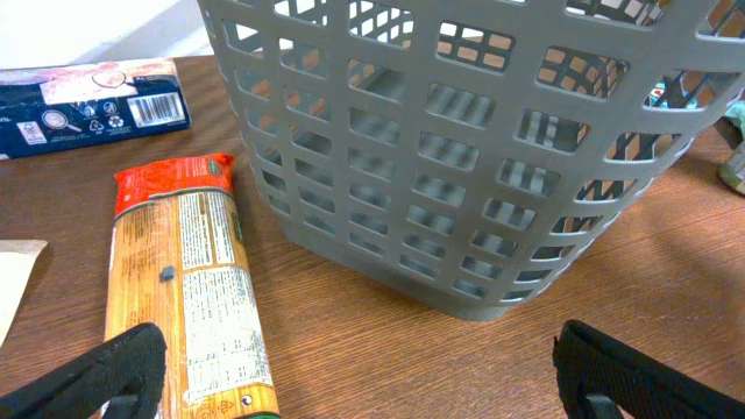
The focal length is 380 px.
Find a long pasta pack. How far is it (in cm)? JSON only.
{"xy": [179, 278], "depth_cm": 23.6}
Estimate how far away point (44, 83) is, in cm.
33.8
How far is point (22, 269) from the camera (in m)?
0.255
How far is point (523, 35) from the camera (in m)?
0.117
